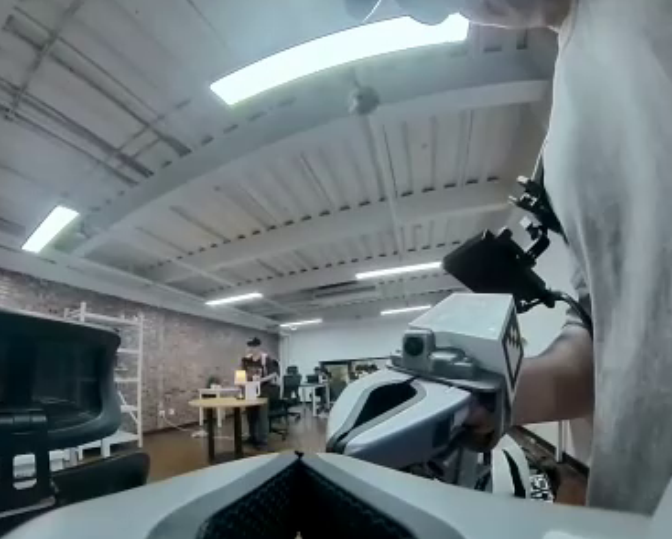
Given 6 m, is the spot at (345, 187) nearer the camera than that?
Yep.

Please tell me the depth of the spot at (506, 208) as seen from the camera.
Around 3.13 m.

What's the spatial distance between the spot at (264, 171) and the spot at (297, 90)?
Around 0.96 m.

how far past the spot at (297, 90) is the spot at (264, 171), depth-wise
Around 0.78 m.

